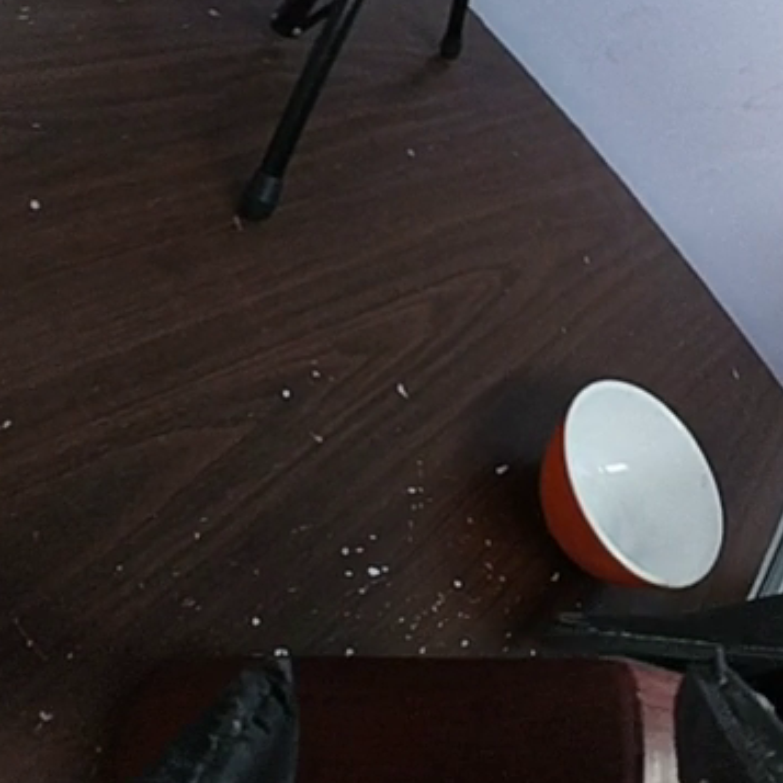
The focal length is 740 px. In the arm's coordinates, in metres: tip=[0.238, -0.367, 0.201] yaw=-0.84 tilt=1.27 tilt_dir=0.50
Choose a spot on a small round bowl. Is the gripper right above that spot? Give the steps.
Small round bowl: at (630, 501)
Where the gripper would land: (164, 781)
Error right in the image ≈ 0.220 m
Error up in the image ≈ 0.184 m
Image right, in the arm's axes = (cos(yaw), sin(yaw)) = (cos(-0.84), sin(-0.84)) = (0.667, -0.745)
Image up, in the arm's axes = (-sin(yaw), cos(yaw)) = (0.745, 0.667)
Move = error right · image right + error up · image up = 0.220 · (0.667, -0.745) + 0.184 · (0.745, 0.667) = (0.284, -0.041) m
New position = tip + move = (0.238, -0.367) + (0.284, -0.041) = (0.522, -0.408) m
Distance to move = √(0.284² + (-0.041)²) = 0.287 m
Lined up (within 0.02 m)? 0.287 ≥ 0.02, so no
